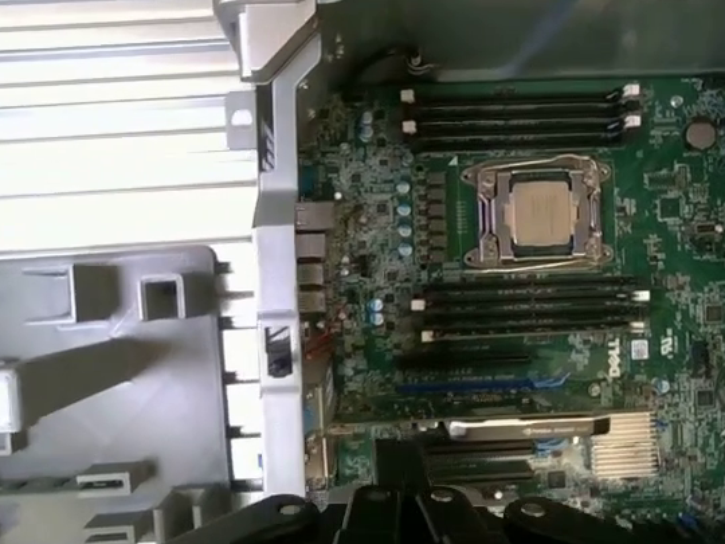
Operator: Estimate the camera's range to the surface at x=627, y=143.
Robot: 36.2 cm from the camera.
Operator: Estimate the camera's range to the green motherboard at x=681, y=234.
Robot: 36.2 cm from the camera.
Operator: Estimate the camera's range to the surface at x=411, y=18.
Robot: 27.9 cm from the camera.
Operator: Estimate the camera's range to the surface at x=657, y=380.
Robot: 36.0 cm from the camera.
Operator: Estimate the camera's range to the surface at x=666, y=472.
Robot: 35.8 cm from the camera.
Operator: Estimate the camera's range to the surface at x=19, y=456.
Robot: 36.4 cm from the camera.
